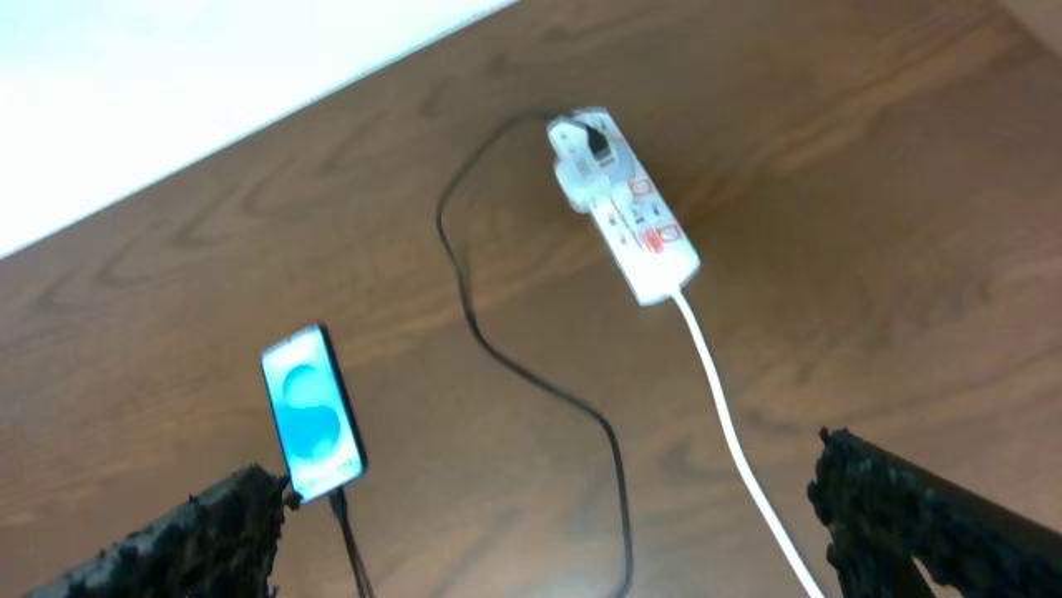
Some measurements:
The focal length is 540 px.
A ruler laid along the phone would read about 159mm.
